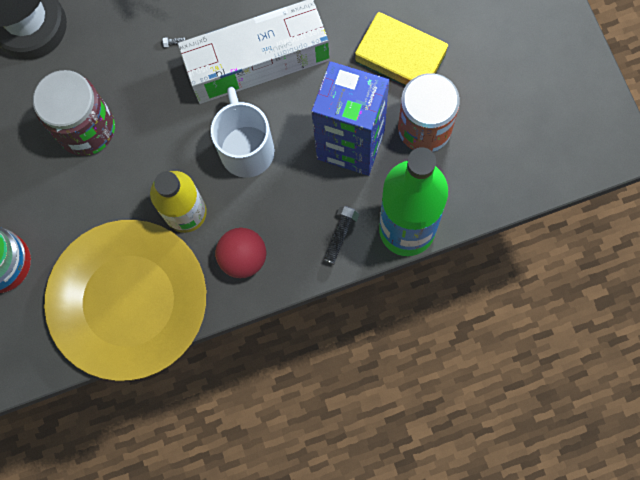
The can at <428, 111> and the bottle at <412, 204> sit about 0.19 m from each other.
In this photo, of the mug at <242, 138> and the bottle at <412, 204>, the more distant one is the mug.
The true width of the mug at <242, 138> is 0.08 m.
